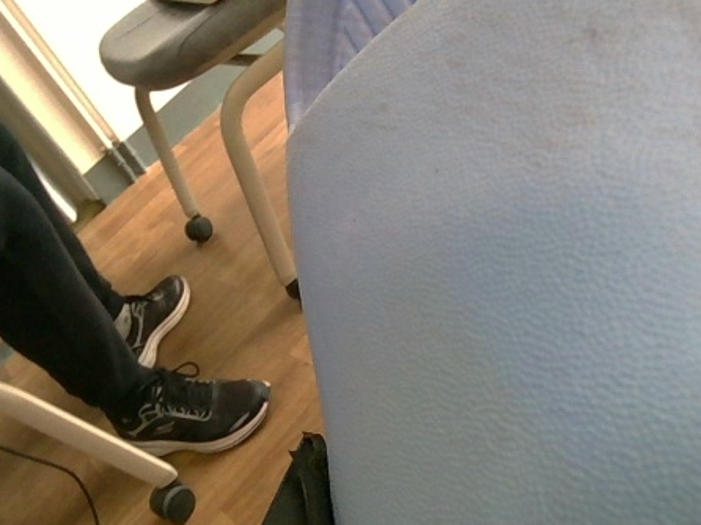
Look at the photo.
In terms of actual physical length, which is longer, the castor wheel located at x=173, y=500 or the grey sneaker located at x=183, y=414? grey sneaker
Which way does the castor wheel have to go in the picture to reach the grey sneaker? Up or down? up
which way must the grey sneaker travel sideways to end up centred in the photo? right
